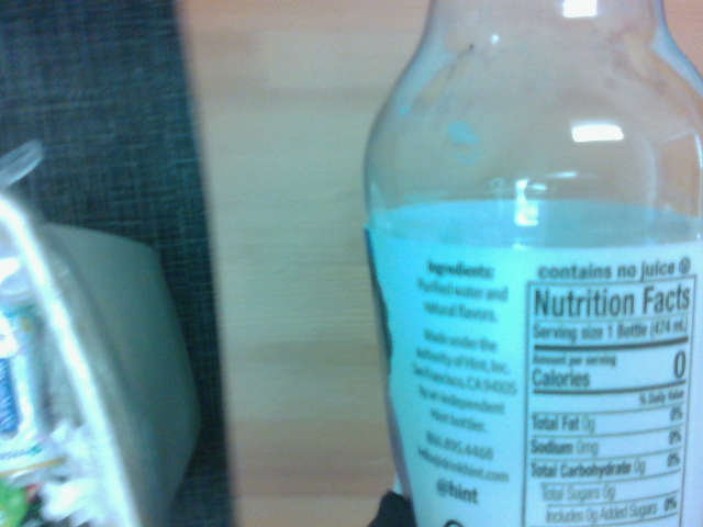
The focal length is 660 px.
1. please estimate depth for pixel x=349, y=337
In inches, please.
About 13.6 in.
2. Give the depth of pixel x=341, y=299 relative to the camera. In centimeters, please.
About 34.6 cm.
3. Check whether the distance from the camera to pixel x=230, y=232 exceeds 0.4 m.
No.
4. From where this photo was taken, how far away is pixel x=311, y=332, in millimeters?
About 345 mm.
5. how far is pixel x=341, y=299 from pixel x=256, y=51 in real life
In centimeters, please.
About 13.5 cm.
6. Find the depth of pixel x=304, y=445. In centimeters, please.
About 34.5 cm.
